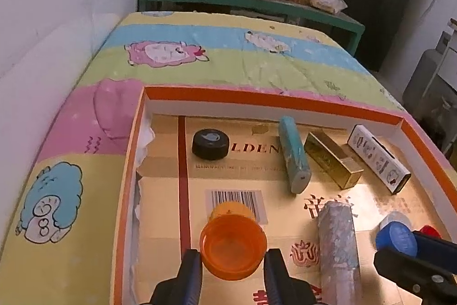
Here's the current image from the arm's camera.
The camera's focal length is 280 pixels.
### If someone looked at this image through the back of the sheet, on which side of the orange cap seen at (233, 244) would they see the blue cap seen at (395, 235), right or left?
left

### With the camera held level facing south, which way from centre lies the blue cap seen at (395, 235), east or west?
west

